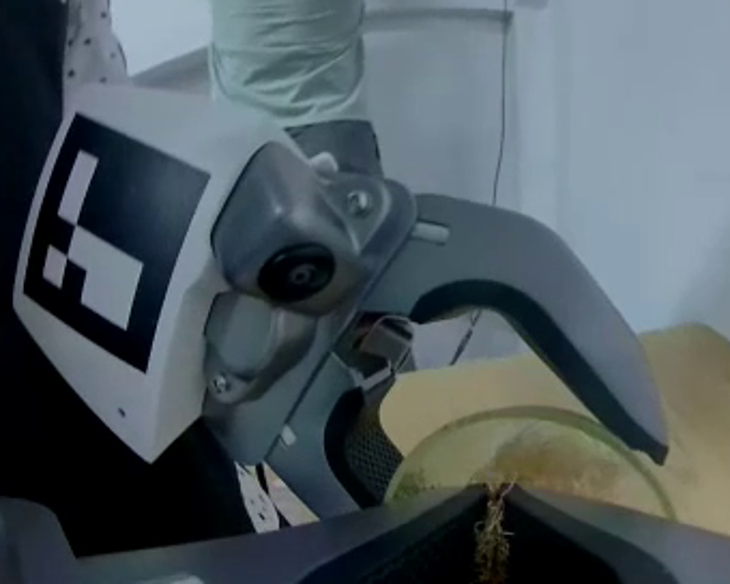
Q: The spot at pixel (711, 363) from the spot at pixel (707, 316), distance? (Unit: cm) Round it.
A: That's roughly 12 centimetres.
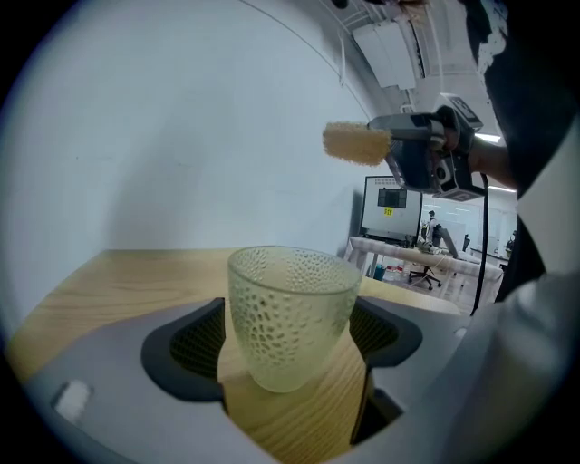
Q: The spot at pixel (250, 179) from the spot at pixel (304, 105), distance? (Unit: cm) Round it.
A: That's roughly 53 centimetres.
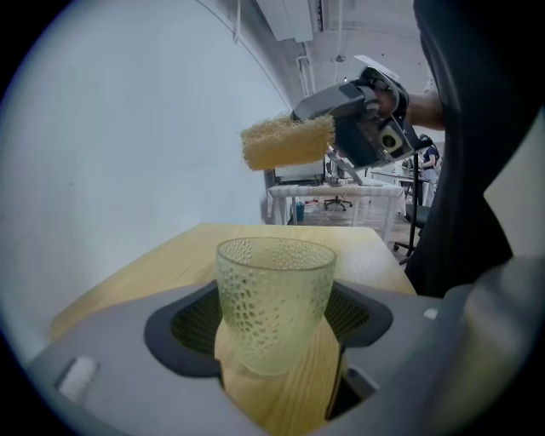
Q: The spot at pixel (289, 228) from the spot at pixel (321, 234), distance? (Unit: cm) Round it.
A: That's roughly 9 centimetres.
